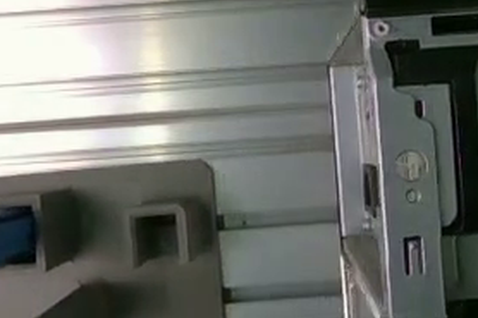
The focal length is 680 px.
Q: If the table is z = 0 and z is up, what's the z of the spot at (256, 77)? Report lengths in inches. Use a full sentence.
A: Relative to the table, the height of the spot at (256, 77) is 0.0 inches.
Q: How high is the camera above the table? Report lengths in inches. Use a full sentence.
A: The lens's height over the table is 14.7 inches.
